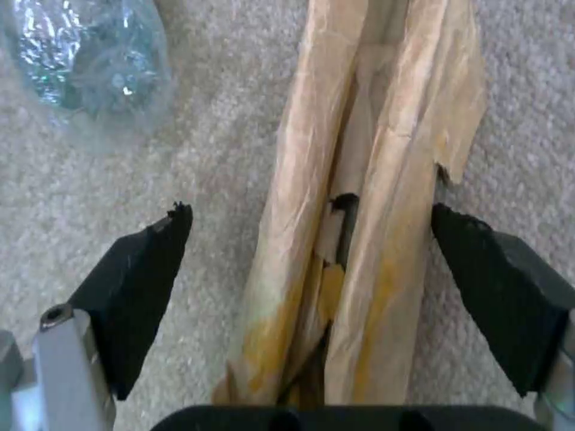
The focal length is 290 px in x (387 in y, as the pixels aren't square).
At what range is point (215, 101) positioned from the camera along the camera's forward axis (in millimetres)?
157

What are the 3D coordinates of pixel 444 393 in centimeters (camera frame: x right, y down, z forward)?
(6.8, 5.8, 12.7)

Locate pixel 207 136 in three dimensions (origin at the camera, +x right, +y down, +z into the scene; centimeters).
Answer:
(-4.3, -3.2, 15.6)

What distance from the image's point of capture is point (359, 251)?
0.099 meters

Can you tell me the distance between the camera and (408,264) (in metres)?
0.111

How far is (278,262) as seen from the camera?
98 millimetres

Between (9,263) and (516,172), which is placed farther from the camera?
(9,263)

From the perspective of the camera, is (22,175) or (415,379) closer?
(415,379)

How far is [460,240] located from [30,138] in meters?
0.236

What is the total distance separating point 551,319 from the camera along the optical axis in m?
0.071

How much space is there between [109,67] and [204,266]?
3.22 inches

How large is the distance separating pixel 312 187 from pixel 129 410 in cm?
13.5

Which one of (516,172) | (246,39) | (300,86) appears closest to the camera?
(300,86)

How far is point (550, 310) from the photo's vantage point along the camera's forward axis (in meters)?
0.072

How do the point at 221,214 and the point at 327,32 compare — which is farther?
the point at 221,214

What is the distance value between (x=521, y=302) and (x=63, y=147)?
225mm

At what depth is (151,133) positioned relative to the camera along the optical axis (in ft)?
0.535

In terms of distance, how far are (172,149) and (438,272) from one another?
0.142 meters

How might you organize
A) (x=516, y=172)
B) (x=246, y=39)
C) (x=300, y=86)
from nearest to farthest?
(x=300, y=86) < (x=516, y=172) < (x=246, y=39)

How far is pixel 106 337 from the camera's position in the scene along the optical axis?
7.2cm

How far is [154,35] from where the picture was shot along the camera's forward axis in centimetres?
13.9

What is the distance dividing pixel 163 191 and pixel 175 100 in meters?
0.038

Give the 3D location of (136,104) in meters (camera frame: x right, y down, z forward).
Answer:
(-0.076, -0.042, 0.146)
